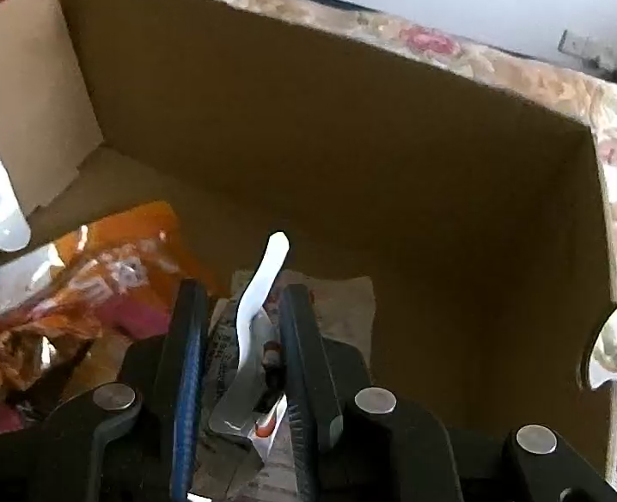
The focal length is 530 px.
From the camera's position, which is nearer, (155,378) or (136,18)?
(155,378)

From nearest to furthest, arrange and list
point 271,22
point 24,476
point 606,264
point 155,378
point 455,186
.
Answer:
point 24,476
point 155,378
point 606,264
point 271,22
point 455,186

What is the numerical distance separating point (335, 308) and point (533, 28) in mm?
1784

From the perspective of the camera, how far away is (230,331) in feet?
0.349

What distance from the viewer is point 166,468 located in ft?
0.237

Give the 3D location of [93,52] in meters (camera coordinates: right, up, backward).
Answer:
(-0.128, 0.116, -0.281)

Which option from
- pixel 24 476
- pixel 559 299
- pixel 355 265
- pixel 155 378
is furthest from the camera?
pixel 355 265

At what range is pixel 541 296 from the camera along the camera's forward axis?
0.214 meters

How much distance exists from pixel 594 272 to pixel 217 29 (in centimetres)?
20.6

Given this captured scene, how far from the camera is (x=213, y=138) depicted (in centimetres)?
29.7

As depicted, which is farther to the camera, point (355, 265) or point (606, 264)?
point (355, 265)

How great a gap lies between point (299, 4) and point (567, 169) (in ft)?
3.205

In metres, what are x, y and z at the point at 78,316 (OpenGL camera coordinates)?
(-0.109, -0.035, -0.237)

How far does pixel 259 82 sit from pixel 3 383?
0.194 m

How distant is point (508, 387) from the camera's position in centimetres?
21.4

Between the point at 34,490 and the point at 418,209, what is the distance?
24.7cm

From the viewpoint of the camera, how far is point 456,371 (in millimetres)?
269

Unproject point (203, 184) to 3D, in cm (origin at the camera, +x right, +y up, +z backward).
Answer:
(-6.6, 4.1, -32.5)

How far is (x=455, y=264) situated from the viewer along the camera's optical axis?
0.299 metres

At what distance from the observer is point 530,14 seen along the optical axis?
161.9cm

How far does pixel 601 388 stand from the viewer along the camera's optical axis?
5.44 inches

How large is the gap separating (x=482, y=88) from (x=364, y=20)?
0.951m

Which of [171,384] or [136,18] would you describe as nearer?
[171,384]
